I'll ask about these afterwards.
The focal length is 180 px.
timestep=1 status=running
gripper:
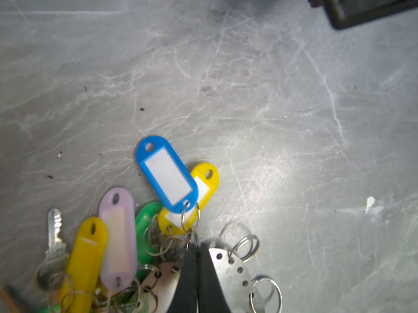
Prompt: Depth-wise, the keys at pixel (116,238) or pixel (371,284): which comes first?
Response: keys at pixel (116,238)

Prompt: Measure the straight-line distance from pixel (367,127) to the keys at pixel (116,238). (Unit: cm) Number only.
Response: 20.0

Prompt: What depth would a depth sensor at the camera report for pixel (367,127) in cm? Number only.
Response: 15.2

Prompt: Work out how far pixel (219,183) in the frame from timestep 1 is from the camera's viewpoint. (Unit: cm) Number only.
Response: 12.0

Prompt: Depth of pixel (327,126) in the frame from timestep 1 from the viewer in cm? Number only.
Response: 14.2

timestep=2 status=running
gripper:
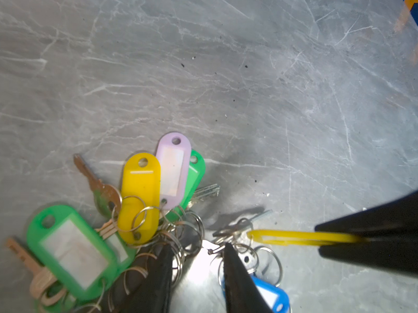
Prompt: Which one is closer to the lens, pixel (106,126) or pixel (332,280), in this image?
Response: pixel (106,126)

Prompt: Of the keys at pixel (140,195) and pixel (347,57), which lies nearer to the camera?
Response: keys at pixel (140,195)

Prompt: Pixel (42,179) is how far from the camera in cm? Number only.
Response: 8.8

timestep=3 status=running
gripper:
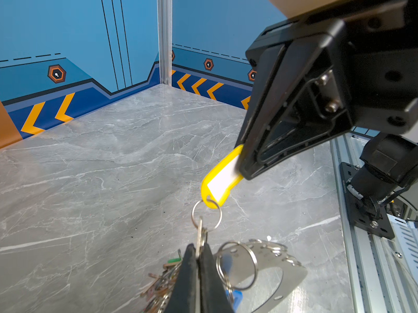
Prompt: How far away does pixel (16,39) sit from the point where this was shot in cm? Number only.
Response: 36.0

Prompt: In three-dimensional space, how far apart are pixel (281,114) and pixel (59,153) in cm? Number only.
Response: 48.3

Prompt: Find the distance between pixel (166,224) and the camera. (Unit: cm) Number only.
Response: 30.2

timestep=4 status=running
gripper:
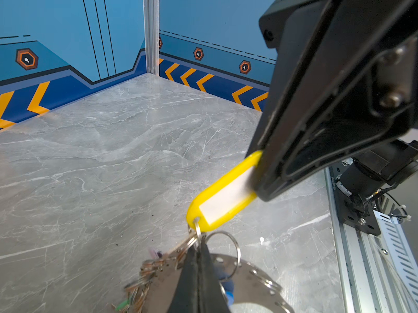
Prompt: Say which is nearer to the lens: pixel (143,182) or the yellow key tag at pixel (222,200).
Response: yellow key tag at pixel (222,200)

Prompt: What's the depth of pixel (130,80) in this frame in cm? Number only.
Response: 66.0

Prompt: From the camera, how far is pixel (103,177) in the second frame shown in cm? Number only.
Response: 10.0

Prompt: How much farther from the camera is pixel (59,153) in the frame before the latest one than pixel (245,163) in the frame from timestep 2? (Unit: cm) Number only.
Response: 24.2

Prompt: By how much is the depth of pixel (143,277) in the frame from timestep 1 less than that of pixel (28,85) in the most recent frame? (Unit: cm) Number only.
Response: 30.8

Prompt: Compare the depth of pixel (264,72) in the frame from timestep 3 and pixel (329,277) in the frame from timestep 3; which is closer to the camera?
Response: pixel (264,72) in the frame from timestep 3

